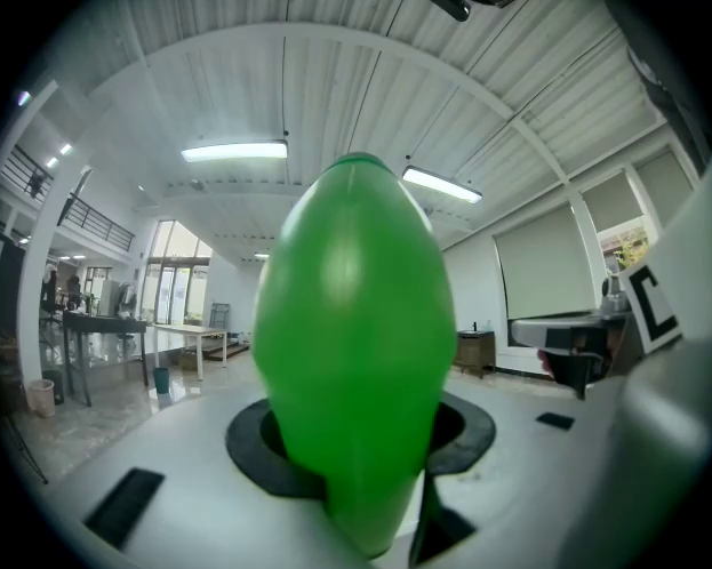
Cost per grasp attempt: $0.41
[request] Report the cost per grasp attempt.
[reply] $0.41
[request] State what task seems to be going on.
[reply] Gripping or handling a green object.
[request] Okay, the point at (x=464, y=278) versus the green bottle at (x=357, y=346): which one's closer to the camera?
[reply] the green bottle at (x=357, y=346)
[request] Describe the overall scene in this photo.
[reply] A shiny green, bottle-like object stands between dark gripper pads in the foreground, seen through a fisheye lens. Behind it is a bright, white-walled workshop-like room with a corrugated ceiling, long lights, tables and large windows. A railed upper level is visible on the left.
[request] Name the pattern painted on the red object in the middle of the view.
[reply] The object is green, with no visible pattern.
